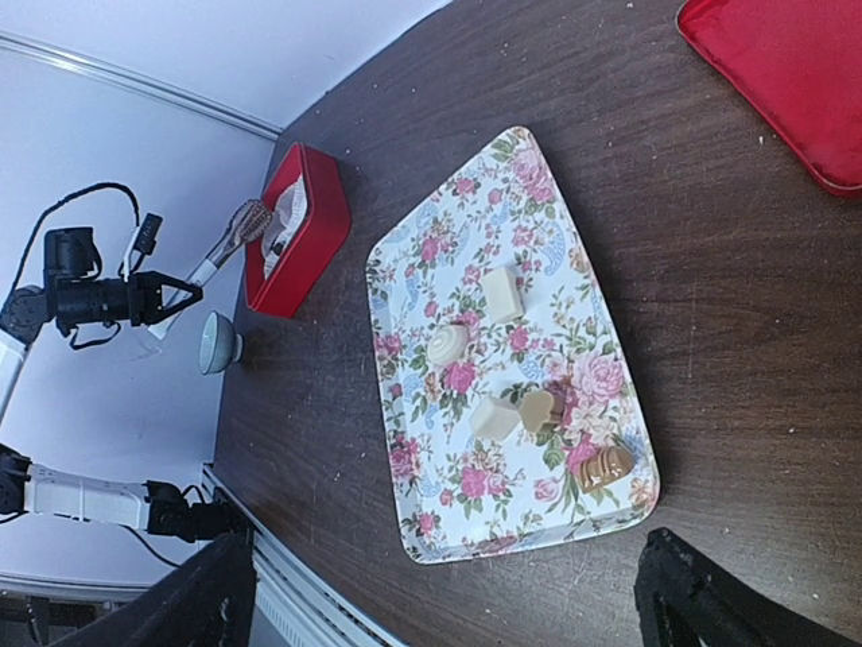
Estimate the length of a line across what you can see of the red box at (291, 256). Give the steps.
True size ~ 22.9 cm
Edge pixels: (271, 315), (326, 155)
Size in pixels = sqrt((326 - 271)**2 + (315 - 155)**2) = 169 px
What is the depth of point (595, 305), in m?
0.27
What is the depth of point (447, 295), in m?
0.37
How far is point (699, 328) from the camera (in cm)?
22.0
